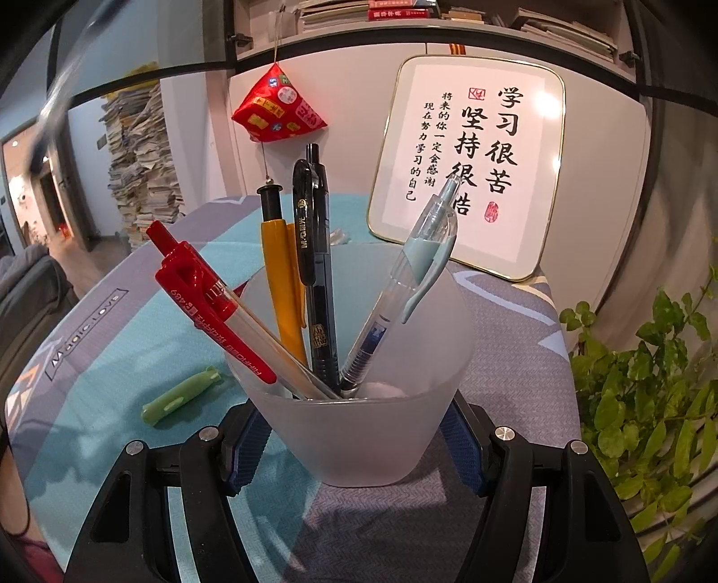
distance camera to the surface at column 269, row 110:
43.8 cm
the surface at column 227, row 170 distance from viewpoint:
65.5 cm
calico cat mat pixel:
Not in the image
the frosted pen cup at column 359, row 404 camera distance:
6.1 cm
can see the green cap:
True
